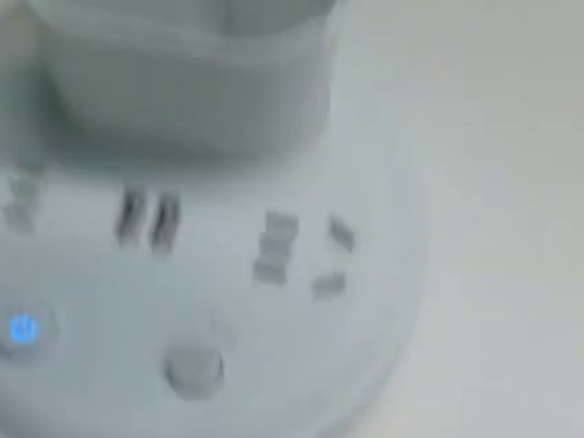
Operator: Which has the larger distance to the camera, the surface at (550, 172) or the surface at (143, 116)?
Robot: the surface at (550, 172)
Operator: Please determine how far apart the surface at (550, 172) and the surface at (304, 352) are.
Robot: 9.3 cm
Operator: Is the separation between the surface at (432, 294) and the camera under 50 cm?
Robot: yes
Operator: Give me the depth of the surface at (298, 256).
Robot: 29.8 cm
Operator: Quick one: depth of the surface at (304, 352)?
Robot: 28.8 cm
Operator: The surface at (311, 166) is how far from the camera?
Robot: 30.8 cm
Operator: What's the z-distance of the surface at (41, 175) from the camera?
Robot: 30.6 cm
